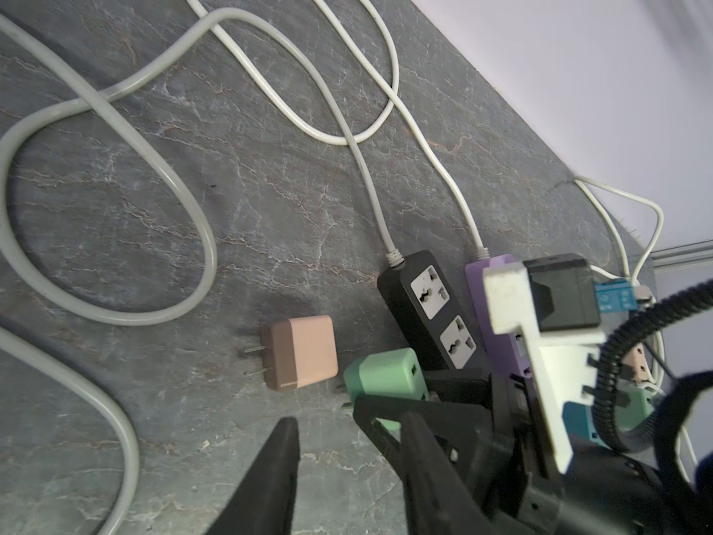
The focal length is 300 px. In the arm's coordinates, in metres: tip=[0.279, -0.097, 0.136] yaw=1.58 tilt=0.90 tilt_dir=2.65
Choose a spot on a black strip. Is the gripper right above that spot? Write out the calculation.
Black strip: at (428, 301)
Where the gripper would land: (241, 397)
Error right in the picture ≈ 0.142 m
Error up in the picture ≈ 0.067 m
Picture right, in the arm's axes = (cos(yaw), sin(yaw)) = (cos(1.58), sin(1.58)) = (-0.009, 1.000)
Picture up, in the arm's axes = (-sin(yaw), cos(yaw)) = (-1.000, -0.009)
Move = error right * picture right + error up * picture up = 0.142 * (-0.009, 1.000) + 0.067 * (-1.000, -0.009) = (-0.068, 0.141) m
New position = tip + move = (0.279, -0.097) + (-0.068, 0.141) = (0.211, 0.044) m
Distance to move = sqrt((-0.068)^2 + 0.141^2) = 0.157 m
Lined up (within 0.02 m)? 0.157 >= 0.02, so no
